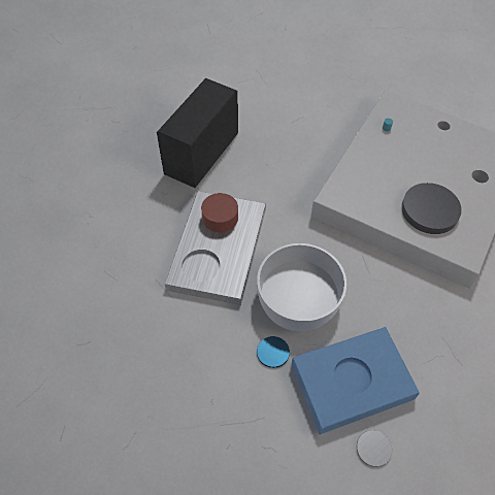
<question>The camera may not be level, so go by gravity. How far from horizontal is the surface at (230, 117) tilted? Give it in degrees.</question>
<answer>90°.</answer>
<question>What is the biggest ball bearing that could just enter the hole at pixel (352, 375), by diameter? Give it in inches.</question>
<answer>0.9 inches.</answer>
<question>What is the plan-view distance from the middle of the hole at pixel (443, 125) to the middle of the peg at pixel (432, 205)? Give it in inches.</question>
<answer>3.7 inches.</answer>
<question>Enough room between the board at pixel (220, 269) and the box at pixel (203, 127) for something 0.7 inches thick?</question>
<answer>No.</answer>
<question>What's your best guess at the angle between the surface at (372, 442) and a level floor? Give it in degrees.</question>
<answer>0°.</answer>
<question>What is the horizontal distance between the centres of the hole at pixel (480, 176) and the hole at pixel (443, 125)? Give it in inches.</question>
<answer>2.3 inches.</answer>
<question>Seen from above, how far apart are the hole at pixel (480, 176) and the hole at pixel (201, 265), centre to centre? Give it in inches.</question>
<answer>8.9 inches.</answer>
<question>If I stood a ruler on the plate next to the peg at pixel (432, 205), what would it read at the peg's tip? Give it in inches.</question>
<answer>0.3 inches.</answer>
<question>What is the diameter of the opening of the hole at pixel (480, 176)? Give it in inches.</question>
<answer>0.5 inches.</answer>
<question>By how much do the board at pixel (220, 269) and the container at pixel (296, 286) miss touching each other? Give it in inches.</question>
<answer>0.4 inches.</answer>
